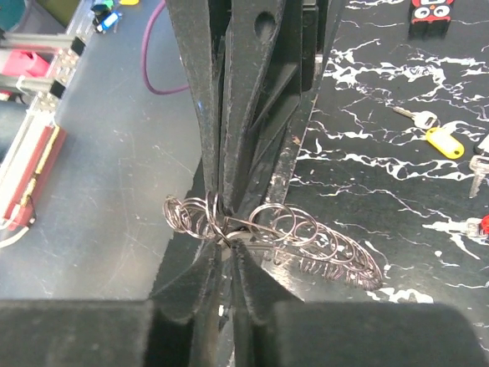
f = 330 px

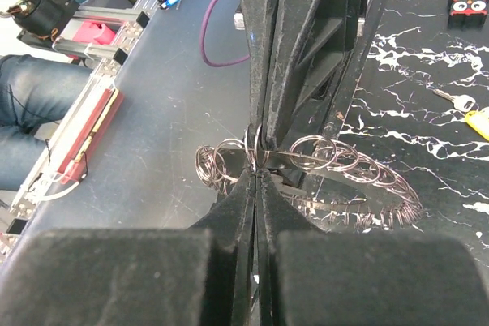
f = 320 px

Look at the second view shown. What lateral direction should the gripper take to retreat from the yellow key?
left

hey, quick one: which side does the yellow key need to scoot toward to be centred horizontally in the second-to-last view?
left

